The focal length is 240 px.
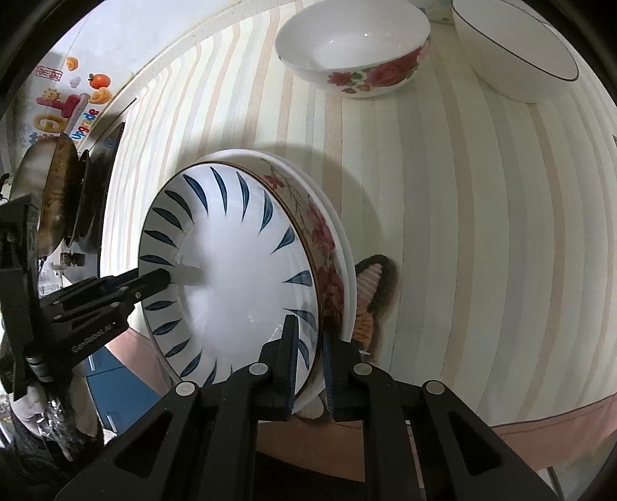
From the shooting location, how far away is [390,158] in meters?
0.137

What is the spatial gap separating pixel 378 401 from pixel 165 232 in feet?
0.596

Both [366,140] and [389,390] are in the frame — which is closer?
[389,390]

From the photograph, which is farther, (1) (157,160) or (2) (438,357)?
(1) (157,160)

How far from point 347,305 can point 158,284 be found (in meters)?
0.148

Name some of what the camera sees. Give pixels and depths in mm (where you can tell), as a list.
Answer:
- red-flower plate (326, 247): 116 mm
- black-rimmed white bowl (517, 50)
- red-flower bowl (355, 46)
- plain white plate (349, 266): 120 mm
- blue-leaf plate (239, 278): 152 mm
- pan (50, 197)

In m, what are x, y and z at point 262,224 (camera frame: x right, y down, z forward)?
(-0.028, -0.023, 0.140)

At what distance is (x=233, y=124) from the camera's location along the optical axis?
0.189m

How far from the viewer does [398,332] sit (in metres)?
0.136

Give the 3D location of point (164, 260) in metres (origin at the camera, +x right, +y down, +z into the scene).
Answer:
(-0.118, -0.001, 0.169)

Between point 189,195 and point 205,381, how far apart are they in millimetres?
142

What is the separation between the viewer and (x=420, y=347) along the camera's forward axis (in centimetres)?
13.0

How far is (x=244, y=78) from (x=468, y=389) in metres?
0.336

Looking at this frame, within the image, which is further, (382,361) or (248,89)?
(248,89)

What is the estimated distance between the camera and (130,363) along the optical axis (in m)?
0.280

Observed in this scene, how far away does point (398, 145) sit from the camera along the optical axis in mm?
135

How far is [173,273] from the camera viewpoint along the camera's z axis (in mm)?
172

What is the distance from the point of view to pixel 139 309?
0.833 feet
